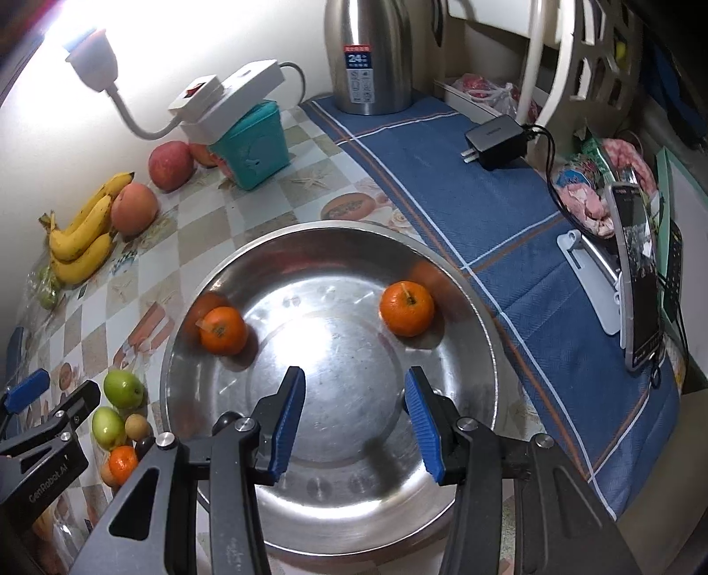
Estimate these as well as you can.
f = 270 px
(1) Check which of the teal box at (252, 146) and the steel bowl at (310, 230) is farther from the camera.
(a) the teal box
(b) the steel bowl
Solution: (a) the teal box
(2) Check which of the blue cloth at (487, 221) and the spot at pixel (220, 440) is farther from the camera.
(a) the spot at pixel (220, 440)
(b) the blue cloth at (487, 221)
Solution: (b) the blue cloth at (487, 221)
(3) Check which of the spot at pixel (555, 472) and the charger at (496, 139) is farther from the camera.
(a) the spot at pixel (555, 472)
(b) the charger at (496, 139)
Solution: (b) the charger at (496, 139)
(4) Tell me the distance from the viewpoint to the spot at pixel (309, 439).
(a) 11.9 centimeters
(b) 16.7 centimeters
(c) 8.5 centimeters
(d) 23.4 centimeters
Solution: (b) 16.7 centimeters
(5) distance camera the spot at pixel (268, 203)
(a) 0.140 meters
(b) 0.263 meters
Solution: (b) 0.263 meters
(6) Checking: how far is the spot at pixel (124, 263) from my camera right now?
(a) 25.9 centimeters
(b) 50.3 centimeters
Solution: (a) 25.9 centimeters
